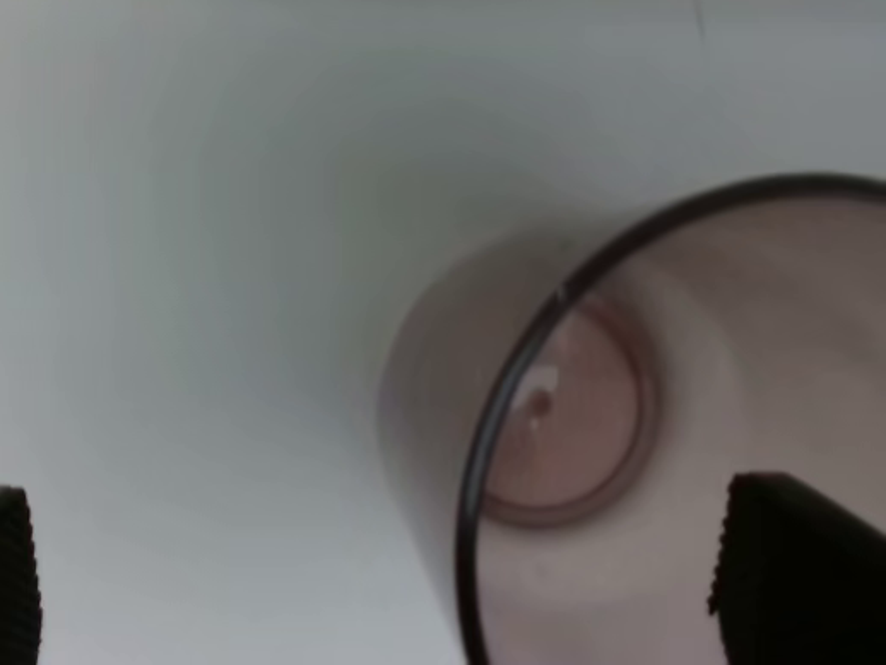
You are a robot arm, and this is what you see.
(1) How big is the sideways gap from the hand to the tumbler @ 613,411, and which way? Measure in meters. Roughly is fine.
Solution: 0.05 right
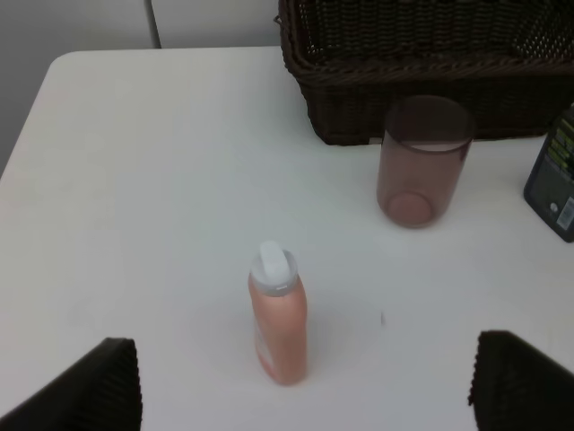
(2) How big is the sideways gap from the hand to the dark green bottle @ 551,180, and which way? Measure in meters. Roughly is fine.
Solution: 0.21 right
